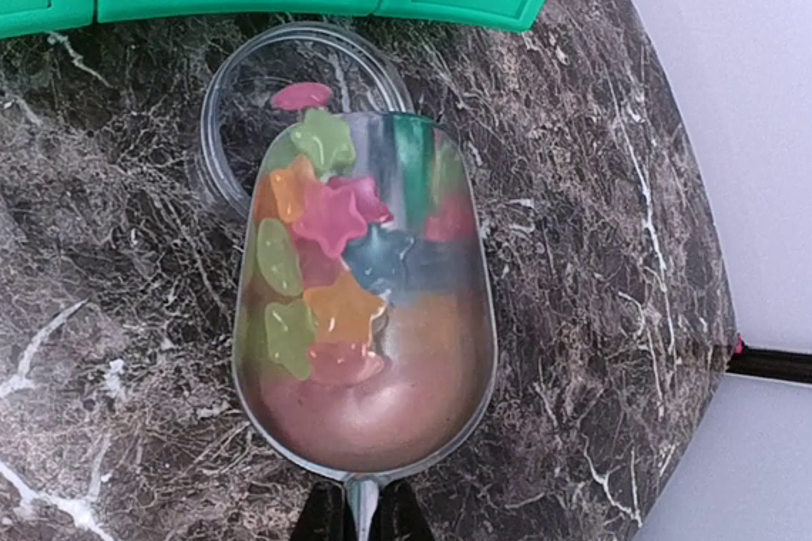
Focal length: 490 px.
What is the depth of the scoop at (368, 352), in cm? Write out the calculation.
Physical size ≈ 5.9 cm
Edge pixels: (234, 344), (494, 360)
Size in the image = √((494 - 234)² + (360 - 344)²) = 260 px
Distance = focal length · physical size / size in the image = 490 · 5.9 / 260 = 11.1 cm
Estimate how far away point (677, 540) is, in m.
0.416
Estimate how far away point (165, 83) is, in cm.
20.3
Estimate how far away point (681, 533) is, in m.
0.422
